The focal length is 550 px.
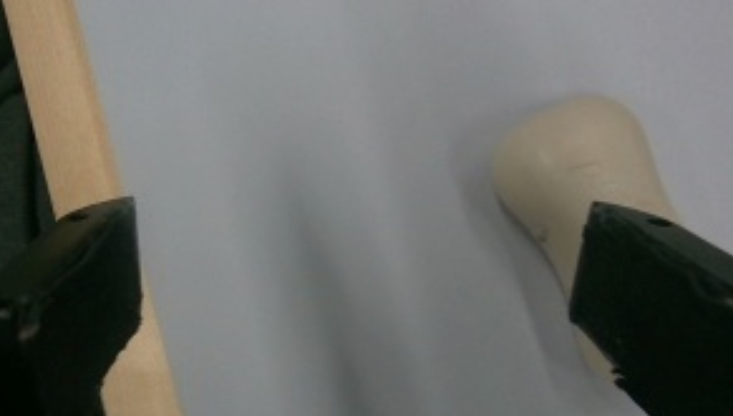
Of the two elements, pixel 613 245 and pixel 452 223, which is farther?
pixel 452 223

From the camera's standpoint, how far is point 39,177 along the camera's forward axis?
23.0 cm

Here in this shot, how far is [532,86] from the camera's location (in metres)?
0.211

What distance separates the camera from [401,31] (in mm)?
208

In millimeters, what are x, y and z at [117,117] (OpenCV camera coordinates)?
(-92, -33, 192)

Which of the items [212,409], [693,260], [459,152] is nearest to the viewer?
[693,260]

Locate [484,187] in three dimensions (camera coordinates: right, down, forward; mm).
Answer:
(42, -7, 205)

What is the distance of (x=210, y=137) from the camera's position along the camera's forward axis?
19.5 centimetres

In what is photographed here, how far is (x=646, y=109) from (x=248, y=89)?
0.148 meters

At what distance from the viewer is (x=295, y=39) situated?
0.203 meters

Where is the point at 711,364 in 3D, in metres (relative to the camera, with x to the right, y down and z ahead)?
(0.039, 0.018, 0.067)

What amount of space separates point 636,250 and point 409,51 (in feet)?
0.474

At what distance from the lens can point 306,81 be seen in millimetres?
202

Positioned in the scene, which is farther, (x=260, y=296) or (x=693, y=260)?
(x=260, y=296)

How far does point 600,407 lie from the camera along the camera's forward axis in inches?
7.93

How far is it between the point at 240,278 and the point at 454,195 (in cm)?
8.3

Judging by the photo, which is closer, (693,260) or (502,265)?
(693,260)

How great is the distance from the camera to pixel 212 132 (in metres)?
0.196

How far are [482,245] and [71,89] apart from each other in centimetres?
16.6

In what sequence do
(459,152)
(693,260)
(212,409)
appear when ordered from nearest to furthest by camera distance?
(693,260), (212,409), (459,152)

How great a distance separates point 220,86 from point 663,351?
6.54 inches

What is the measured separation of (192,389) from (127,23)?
13.6 cm

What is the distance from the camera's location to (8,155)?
22.9cm
